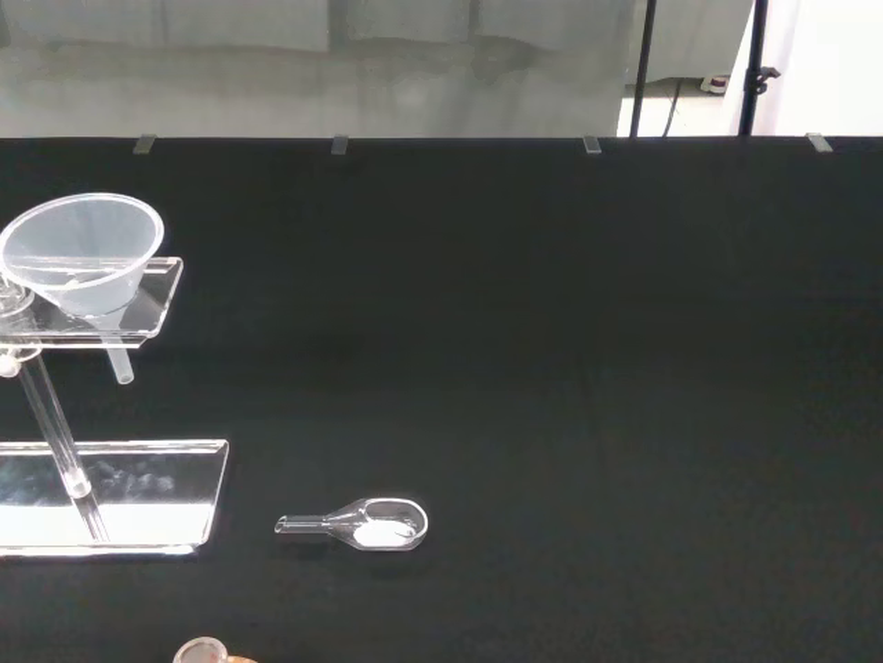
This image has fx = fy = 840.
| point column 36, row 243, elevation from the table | 20.8 cm. |
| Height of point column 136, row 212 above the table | 22.2 cm. |
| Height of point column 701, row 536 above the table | 0.0 cm. |
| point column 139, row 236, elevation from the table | 21.1 cm. |
